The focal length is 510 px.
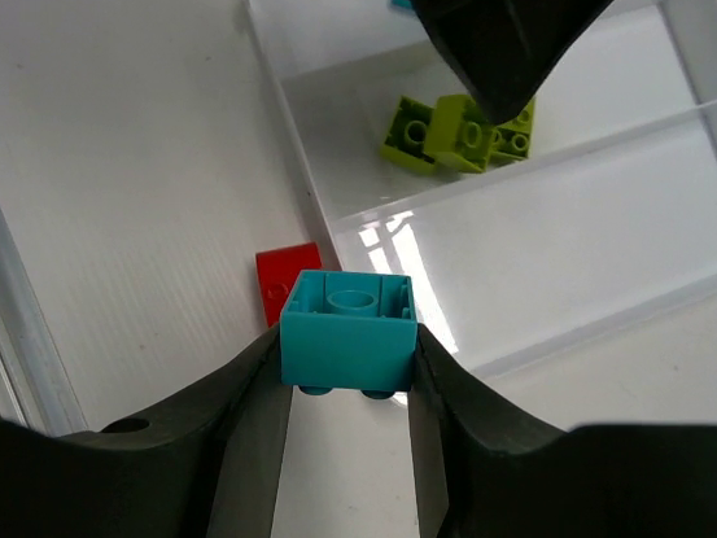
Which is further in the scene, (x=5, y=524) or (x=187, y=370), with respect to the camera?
(x=187, y=370)

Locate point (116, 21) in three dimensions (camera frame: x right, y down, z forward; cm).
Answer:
(-13.8, -14.1, 29.3)

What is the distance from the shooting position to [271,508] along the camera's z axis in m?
0.118

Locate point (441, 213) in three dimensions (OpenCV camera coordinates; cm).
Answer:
(4.9, -3.3, 29.8)

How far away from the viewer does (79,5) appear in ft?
0.957

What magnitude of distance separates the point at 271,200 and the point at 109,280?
3.85 inches

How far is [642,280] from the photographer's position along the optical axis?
307 mm

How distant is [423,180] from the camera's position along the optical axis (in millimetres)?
299

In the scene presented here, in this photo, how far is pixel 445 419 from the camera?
0.267 ft

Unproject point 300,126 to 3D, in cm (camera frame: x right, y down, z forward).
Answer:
(-3.3, -8.2, 29.5)

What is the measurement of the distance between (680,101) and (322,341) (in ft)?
1.058

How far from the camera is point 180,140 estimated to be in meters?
0.289

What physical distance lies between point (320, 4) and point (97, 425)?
0.883ft

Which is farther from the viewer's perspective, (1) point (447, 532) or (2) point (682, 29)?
(2) point (682, 29)

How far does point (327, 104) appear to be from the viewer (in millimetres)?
298

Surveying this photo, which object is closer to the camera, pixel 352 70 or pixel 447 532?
pixel 447 532

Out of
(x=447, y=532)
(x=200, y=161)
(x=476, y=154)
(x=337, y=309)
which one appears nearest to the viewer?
(x=447, y=532)

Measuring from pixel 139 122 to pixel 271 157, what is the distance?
0.076m

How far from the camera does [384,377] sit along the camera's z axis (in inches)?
4.75

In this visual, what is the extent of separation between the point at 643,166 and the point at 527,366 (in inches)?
5.82

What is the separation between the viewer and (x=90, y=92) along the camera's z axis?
28.7 centimetres

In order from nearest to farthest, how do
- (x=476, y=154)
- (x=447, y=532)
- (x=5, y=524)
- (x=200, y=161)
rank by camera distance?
(x=5, y=524) < (x=447, y=532) < (x=476, y=154) < (x=200, y=161)

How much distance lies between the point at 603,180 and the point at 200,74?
250 millimetres
